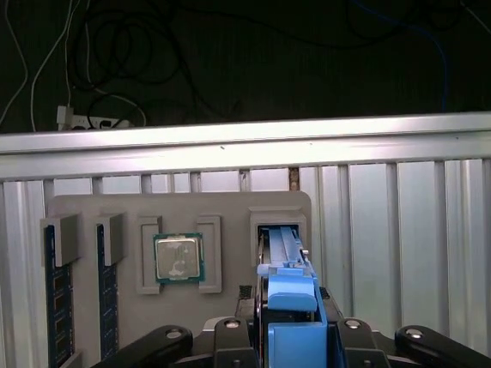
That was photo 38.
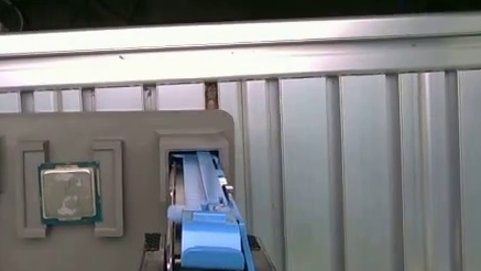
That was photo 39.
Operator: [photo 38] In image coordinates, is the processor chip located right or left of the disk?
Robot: Left
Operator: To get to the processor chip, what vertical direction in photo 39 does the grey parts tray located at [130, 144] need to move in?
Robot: Down
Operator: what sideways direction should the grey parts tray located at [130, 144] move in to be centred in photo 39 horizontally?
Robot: Right
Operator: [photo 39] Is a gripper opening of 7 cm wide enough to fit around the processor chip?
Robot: Yep
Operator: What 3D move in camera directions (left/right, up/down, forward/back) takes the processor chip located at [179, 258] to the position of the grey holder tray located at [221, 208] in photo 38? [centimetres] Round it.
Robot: Right by 3 cm, then up by 4 cm, then forward by 1 cm
